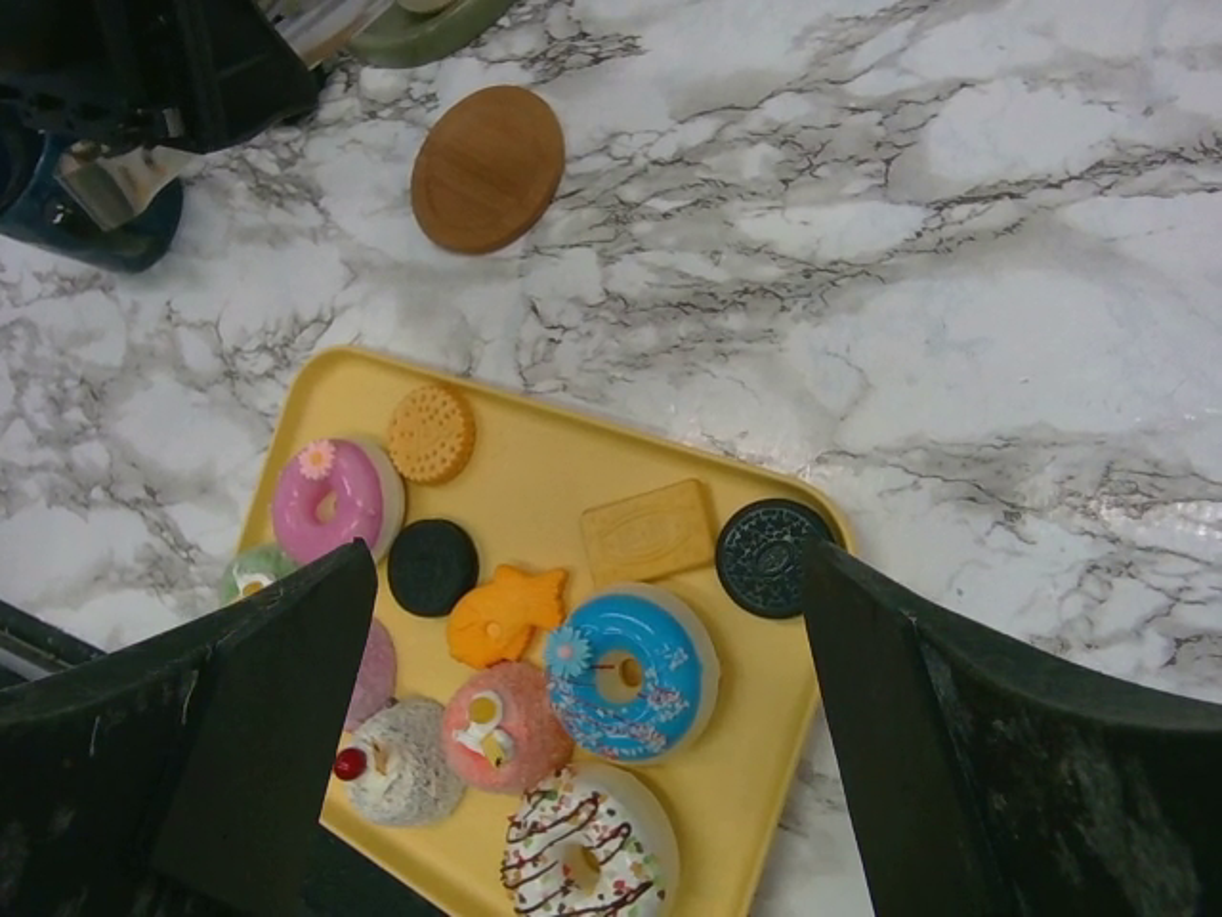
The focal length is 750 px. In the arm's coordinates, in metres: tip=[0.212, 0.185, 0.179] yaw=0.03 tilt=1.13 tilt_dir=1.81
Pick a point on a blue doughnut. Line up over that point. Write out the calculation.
Blue doughnut: pixel (634, 621)
Spot straight below the gripper: (765, 591)
Offset right in the picture ≈ -0.046 m
Offset up in the picture ≈ -0.011 m
Picture right, in the arm's axes = (cos(yaw), sin(yaw)) = (cos(0.03), sin(0.03)) = (1.000, 0.030)
Picture up, in the arm's axes = (-sin(yaw), cos(yaw)) = (-0.030, 1.000)
Move = offset right × picture right + offset up × picture up = -0.046 × (1.000, 0.030) + (-0.011) × (-0.030, 1.000) = (-0.046, -0.012) m
Goal = tip + move = (0.212, 0.185) + (-0.046, -0.012) = (0.166, 0.173) m
Length of the move = √((-0.046)² + (-0.012)²) = 0.048 m
Already lined up (within 0.02 m)? 0.048 ≥ 0.02, so no
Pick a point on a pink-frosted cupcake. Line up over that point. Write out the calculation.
Pink-frosted cupcake: pixel (503, 736)
Spot straight below the gripper: (765, 591)
Offset right in the picture ≈ -0.104 m
Offset up in the picture ≈ -0.055 m
Picture right, in the arm's axes = (cos(yaw), sin(yaw)) = (cos(0.03), sin(0.03)) = (1.000, 0.030)
Picture up, in the arm's axes = (-sin(yaw), cos(yaw)) = (-0.030, 1.000)
Move = offset right × picture right + offset up × picture up = -0.104 × (1.000, 0.030) + (-0.055) × (-0.030, 1.000) = (-0.102, -0.058) m
Goal = tip + move = (0.212, 0.185) + (-0.102, -0.058) = (0.110, 0.127) m
Length of the move = √((-0.102)² + (-0.058)²) = 0.117 m
Already lined up (within 0.02 m)? 0.117 ≥ 0.02, so no
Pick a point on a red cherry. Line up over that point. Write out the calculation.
Red cherry: pixel (354, 759)
Spot straight below the gripper: (765, 591)
Offset right in the picture ≈ -0.175 m
Offset up in the picture ≈ -0.067 m
Picture right, in the arm's axes = (cos(yaw), sin(yaw)) = (cos(0.03), sin(0.03)) = (1.000, 0.030)
Picture up, in the arm's axes = (-sin(yaw), cos(yaw)) = (-0.030, 1.000)
Move = offset right × picture right + offset up × picture up = -0.175 × (1.000, 0.030) + (-0.067) × (-0.030, 1.000) = (-0.173, -0.072) m
Goal = tip + move = (0.212, 0.185) + (-0.173, -0.072) = (0.039, 0.113) m
Length of the move = √((-0.173)² + (-0.072)²) = 0.187 m
Already lined up (within 0.02 m)? 0.187 ≥ 0.02, so no
